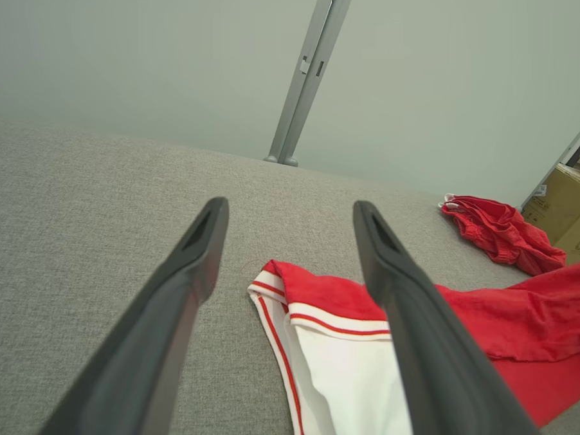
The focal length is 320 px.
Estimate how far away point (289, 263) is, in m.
0.298
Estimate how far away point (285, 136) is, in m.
0.840
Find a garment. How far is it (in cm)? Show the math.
Position in the image: (494, 226)
Edge pixels: (487, 252), (519, 212)
Apparent size = √((519 − 487)² + (252 − 212)²) = 51 px
Actual size ≈ 7.1 cm
Distance from the camera = focal length × actual size ÷ apparent size = 320 × 7.1 ÷ 51 = 44.5 cm
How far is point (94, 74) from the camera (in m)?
0.647
